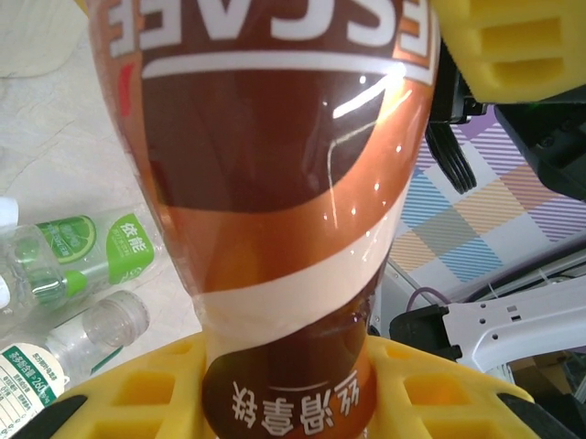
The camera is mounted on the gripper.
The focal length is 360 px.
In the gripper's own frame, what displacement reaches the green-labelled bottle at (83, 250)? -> left: 14.5cm, down: 5.8cm, forward: 15.1cm
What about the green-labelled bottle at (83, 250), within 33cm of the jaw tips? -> yes
